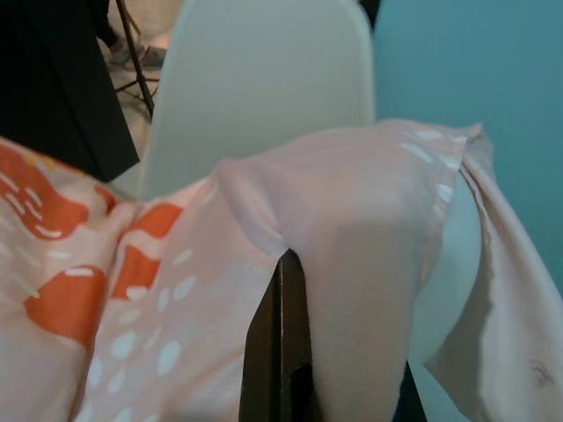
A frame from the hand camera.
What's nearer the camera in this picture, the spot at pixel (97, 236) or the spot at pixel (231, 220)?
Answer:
the spot at pixel (231, 220)
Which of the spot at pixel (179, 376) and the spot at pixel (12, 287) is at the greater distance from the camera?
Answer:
the spot at pixel (12, 287)
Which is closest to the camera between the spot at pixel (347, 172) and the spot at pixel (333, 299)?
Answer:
the spot at pixel (333, 299)
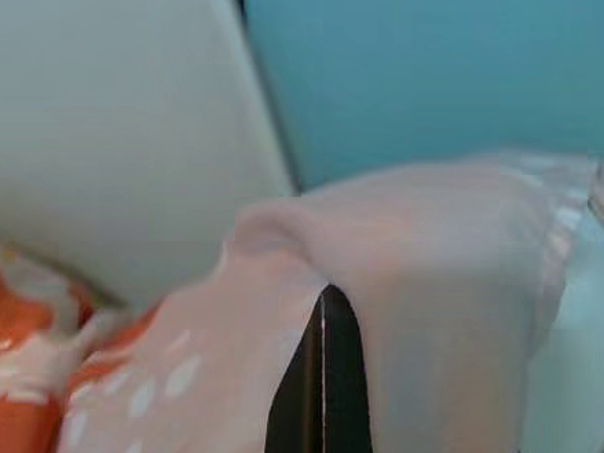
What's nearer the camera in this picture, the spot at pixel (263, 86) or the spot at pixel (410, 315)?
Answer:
the spot at pixel (410, 315)
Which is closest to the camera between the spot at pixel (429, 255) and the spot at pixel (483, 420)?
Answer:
the spot at pixel (483, 420)
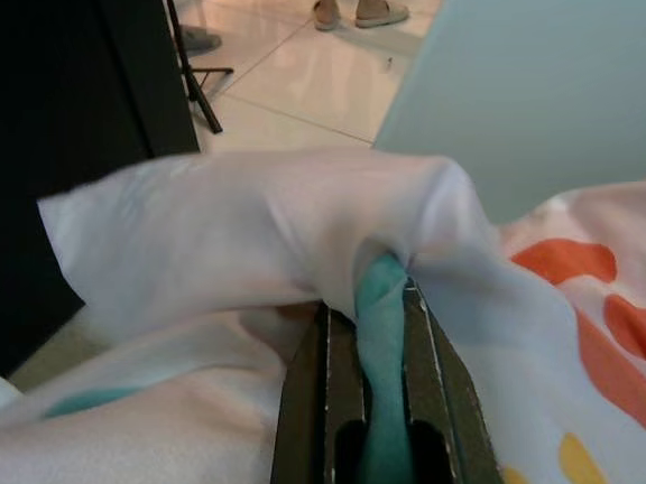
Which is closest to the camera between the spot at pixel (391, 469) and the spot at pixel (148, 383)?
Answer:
the spot at pixel (391, 469)
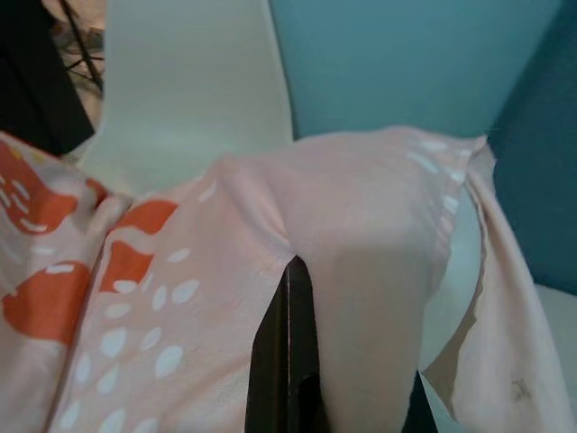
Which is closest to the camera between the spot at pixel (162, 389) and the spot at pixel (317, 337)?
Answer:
the spot at pixel (317, 337)
